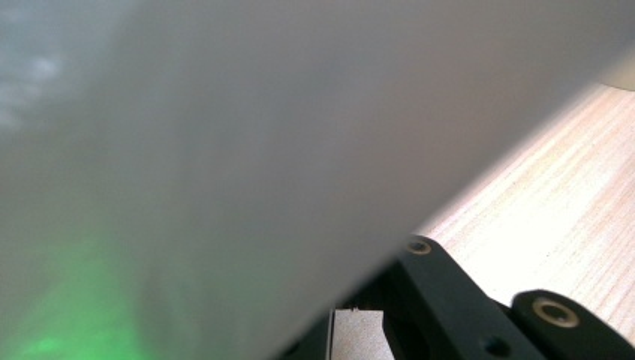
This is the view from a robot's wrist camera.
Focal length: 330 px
- Along the camera's viewing axis, how much farther is pixel (152, 65) than pixel (116, 228) in inches? Return JSON.
- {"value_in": 1.6}
- I'd like to know the distance between pixel (74, 68) and pixel (74, 92). Give it in inches. Return JSON.
- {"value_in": 0.5}
- What's the z-distance of pixel (74, 68) from the camera in inches? Return JSON.
- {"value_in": 6.5}
- Say the depth of pixel (74, 92). Give it in inches. Return JSON.
- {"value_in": 6.4}
- Depth reading at pixel (53, 65) in inches? Return JSON.
- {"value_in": 6.5}
